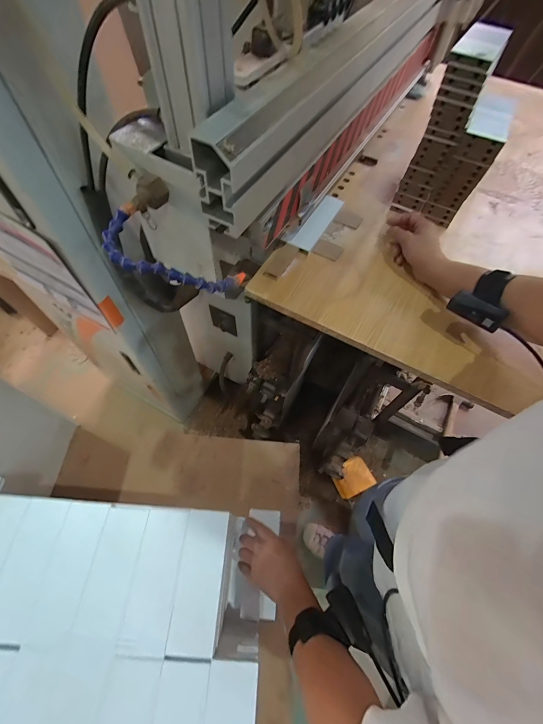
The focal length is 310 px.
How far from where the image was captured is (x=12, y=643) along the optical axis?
1.292ft

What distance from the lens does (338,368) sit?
125.2 cm

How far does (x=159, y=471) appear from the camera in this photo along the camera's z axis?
2.396 ft

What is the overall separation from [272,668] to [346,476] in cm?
67.5

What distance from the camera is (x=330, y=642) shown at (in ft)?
1.264

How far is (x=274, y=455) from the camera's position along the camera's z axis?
76.0 centimetres

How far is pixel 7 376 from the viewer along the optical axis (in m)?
1.464

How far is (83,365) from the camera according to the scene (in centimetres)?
150.4

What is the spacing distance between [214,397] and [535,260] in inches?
45.74

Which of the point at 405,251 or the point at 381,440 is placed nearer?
the point at 405,251

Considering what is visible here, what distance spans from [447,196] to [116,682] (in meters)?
0.889

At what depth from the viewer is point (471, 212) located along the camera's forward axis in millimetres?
632

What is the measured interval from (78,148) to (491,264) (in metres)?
0.747

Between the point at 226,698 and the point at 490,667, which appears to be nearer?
the point at 490,667

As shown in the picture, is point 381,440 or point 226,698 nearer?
point 226,698

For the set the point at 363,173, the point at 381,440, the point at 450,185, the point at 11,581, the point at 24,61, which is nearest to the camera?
the point at 24,61

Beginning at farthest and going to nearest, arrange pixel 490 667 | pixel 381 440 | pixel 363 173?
1. pixel 381 440
2. pixel 363 173
3. pixel 490 667

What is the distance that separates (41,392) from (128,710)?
4.963 feet

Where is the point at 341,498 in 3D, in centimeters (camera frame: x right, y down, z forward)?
(27.8, 54.4, 123.1)

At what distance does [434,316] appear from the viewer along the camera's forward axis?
1.682 ft

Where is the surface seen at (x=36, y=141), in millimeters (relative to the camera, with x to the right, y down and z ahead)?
(-316, -298, 417)

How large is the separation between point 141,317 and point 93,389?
3.141 ft

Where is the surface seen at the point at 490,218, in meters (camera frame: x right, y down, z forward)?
(0.445, -0.291, 0.629)
